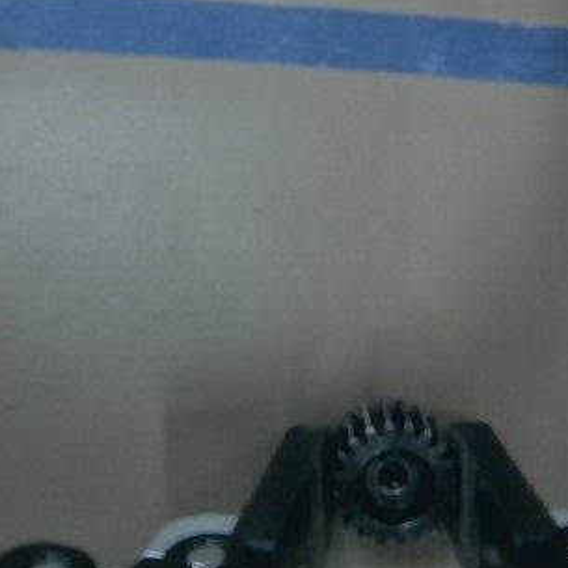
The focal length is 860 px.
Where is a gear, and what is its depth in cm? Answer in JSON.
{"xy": [397, 481], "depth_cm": 14.2}
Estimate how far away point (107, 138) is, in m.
0.145
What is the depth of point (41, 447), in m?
0.150
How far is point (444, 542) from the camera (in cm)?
11.4
